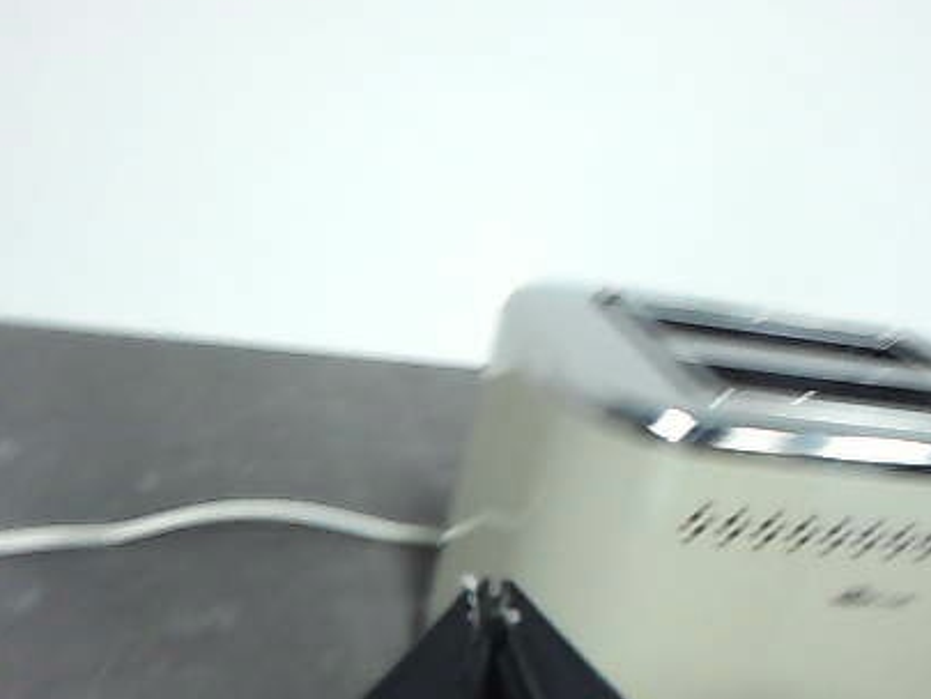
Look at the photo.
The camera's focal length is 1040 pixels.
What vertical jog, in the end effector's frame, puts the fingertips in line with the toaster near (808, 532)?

down 0.092 metres

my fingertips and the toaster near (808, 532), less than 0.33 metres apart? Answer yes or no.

yes

